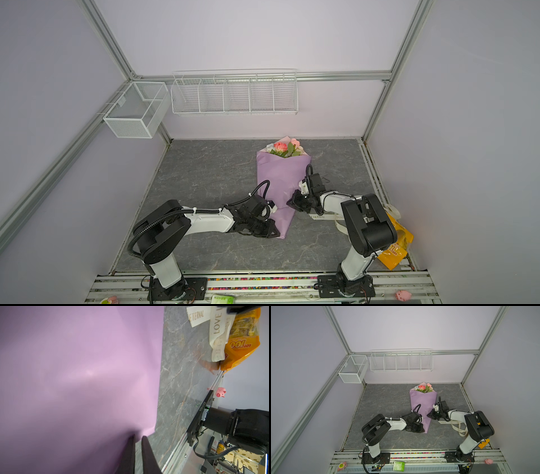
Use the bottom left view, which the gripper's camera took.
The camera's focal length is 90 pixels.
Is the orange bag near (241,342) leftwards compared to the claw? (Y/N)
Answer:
N
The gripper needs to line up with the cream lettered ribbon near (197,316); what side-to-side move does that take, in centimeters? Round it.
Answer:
10 centimeters right
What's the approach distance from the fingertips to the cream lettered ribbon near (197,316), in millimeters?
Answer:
approx. 122 millimeters
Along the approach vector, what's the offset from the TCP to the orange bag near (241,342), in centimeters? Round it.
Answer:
approx. 22 centimeters
